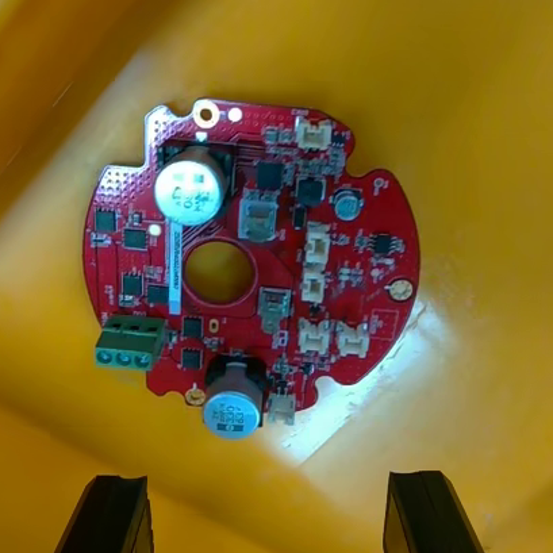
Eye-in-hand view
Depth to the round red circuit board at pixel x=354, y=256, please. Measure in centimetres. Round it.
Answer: 14cm
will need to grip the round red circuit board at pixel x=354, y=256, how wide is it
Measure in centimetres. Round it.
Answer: 9cm
